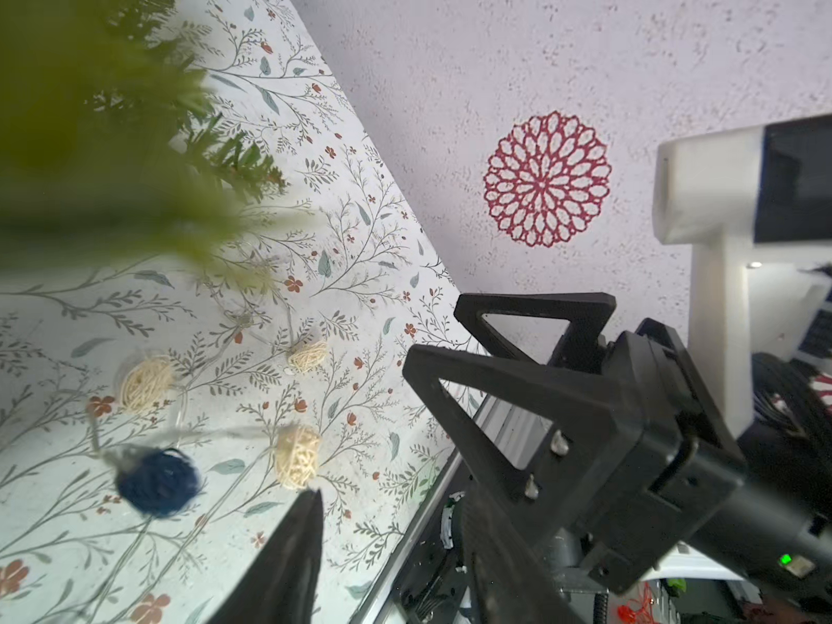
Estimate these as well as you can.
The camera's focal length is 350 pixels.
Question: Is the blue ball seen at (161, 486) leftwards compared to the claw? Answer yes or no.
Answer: Yes.

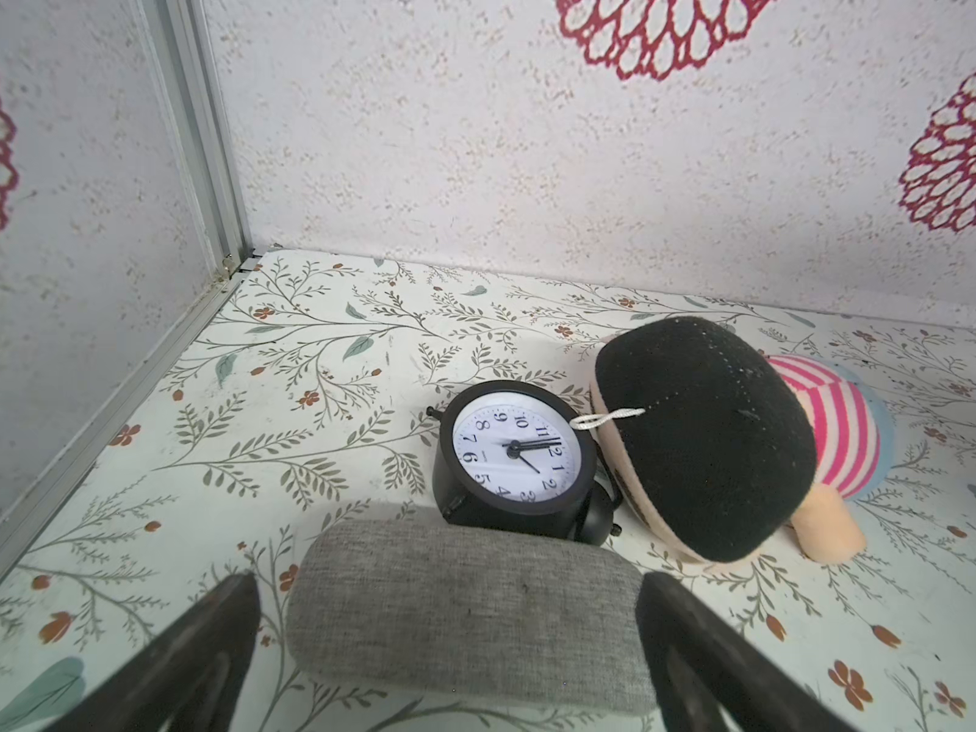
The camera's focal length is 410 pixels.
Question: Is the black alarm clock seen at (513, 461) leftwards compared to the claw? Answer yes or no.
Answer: No.

